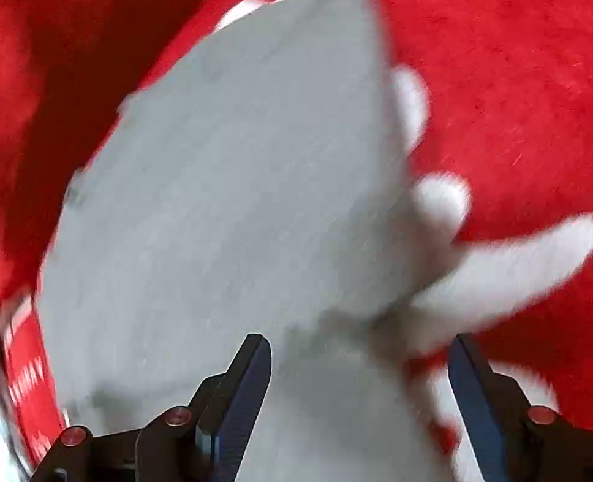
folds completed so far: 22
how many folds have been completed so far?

22 folds

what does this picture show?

it's a close view of a grey cloth lying on a red and white fabric, with a gripper's fingers at the bottom.

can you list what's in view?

a grey piece of cloth, a red and white fuzzy fabric under it, and two dark gripper fingers.

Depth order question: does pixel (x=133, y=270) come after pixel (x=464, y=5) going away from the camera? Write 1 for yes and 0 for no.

1

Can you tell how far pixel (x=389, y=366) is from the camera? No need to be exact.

Approximately 15 centimeters

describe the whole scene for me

a plain grey cloth is spread over a soft red fabric with white shapes on it. two dark gripper fingers reach in from the bottom corners. the picture is a bit blurry.

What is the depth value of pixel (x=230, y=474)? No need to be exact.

Approximately 8 centimeters

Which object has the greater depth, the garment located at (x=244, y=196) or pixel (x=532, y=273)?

The garment located at (x=244, y=196)

